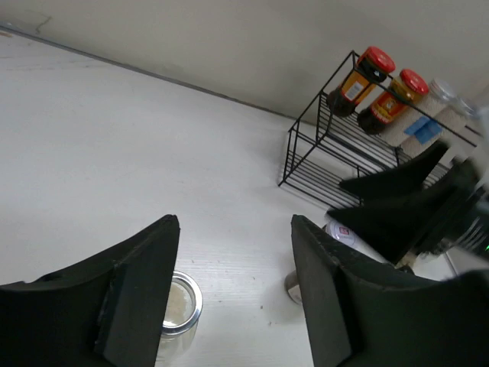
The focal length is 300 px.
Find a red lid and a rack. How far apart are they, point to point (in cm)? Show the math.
Red lid: at (411, 79), depth ≈ 56.6 cm
Rack: at (338, 139), depth ≈ 57.4 cm
Offset across the image ≈ 17.8 cm
Depth offset = 57.4 − 56.6 = 0.8 cm
Total distance = √(offset across the image² + depth offset²) = √(17.8² + 0.8²) = 17.8 cm
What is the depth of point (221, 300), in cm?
45.1
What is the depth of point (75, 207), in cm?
42.8
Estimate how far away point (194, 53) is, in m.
0.657
